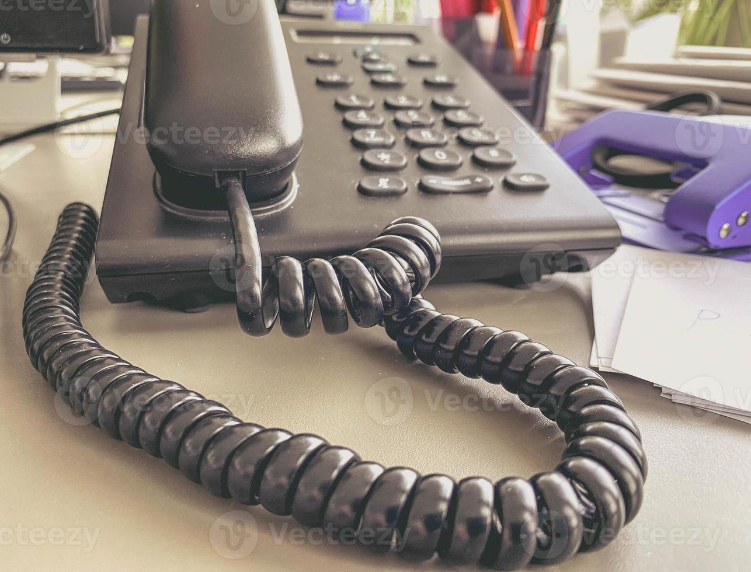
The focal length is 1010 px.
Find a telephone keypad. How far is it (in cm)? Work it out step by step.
Pixel: (419, 131)
Edges: (309, 59), (532, 190)
Size in pixels = sqrt((532 - 309)^2 + (190 - 59)^2) = 259 px
Actual size ≈ 9.8 cm
Depth = focal length * actual size / size in pixels = 1010 * 9.8 / 259 = 38.2 cm
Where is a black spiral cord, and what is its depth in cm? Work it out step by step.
Pixel: (339, 471)
Edges: (23, 309), (640, 493)
Size in pixels = sqrt((640 - 23)^2 + (493 - 309)^2) = 644 px
Actual size ≈ 17.4 cm
Depth = focal length * actual size / size in pixels = 1010 * 17.4 / 644 = 27.3 cm
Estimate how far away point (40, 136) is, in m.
0.486
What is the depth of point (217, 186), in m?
0.321
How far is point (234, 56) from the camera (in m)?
0.327
